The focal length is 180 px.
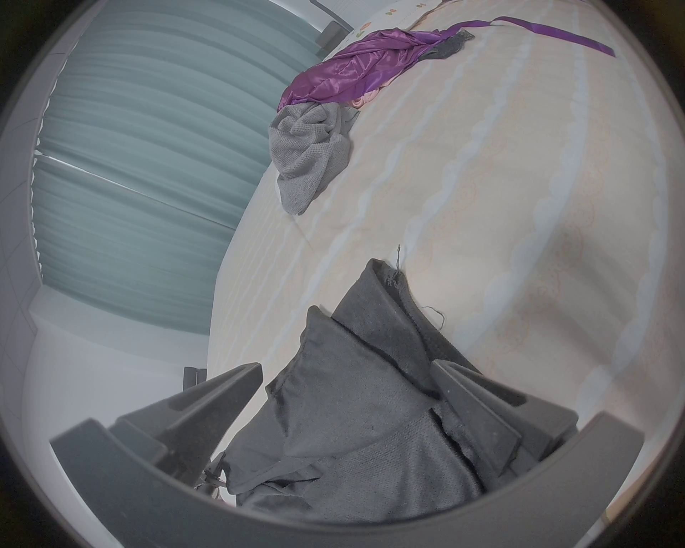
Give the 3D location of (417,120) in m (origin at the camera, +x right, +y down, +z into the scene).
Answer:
(0.087, -0.176, 0.165)

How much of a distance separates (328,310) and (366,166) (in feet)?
0.58

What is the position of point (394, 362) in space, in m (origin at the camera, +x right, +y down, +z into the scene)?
(0.034, 0.058, 0.113)

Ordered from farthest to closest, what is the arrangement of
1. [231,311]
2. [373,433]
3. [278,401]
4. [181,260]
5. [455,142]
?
[181,260] → [231,311] → [278,401] → [455,142] → [373,433]

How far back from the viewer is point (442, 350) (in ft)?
0.32

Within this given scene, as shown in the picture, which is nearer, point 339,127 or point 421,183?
point 421,183

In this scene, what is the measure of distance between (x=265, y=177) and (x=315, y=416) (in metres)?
1.06

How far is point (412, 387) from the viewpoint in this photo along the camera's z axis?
0.10 meters

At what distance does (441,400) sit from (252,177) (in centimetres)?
162.6

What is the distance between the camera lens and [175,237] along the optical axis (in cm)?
125.1

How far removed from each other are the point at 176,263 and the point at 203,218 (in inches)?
22.16

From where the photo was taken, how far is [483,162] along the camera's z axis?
104 millimetres

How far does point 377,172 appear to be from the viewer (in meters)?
0.19

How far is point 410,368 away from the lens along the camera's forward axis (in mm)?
103

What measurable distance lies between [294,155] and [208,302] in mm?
2159

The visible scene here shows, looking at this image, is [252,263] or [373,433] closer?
[373,433]

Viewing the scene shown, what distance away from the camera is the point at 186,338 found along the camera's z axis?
1816 mm

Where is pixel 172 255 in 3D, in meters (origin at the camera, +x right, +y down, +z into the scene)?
(-1.572, -0.168, 1.326)

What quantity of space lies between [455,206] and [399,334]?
0.10 metres

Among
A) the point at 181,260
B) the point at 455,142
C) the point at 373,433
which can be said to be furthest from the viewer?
the point at 181,260

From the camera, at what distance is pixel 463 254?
0.347ft

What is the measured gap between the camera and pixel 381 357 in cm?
12.0
